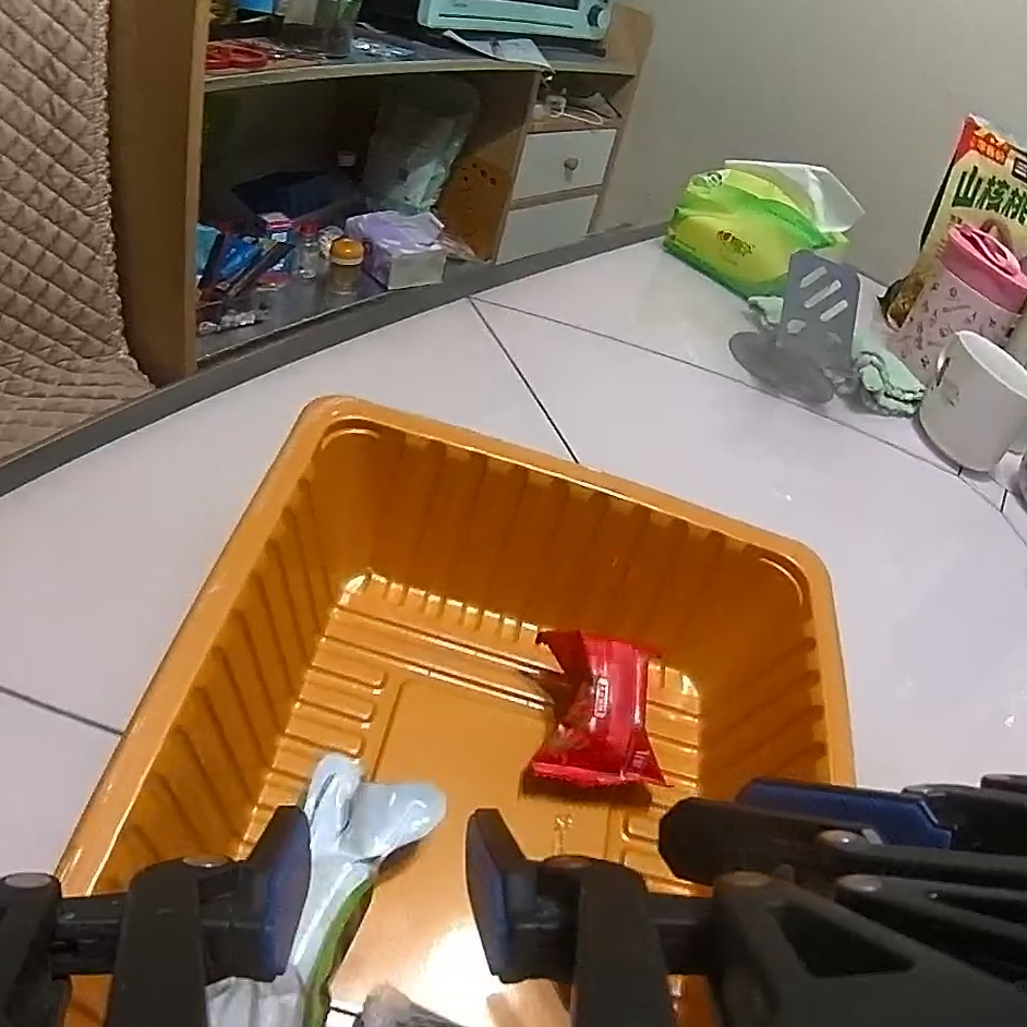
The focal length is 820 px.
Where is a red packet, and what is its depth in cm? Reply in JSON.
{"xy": [597, 742], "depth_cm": 27.3}
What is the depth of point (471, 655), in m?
0.321
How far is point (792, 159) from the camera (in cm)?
105.6
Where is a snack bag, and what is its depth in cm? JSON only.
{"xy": [1003, 185], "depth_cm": 50.9}
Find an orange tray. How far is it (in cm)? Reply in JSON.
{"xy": [373, 604], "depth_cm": 32.9}
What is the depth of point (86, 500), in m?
0.348
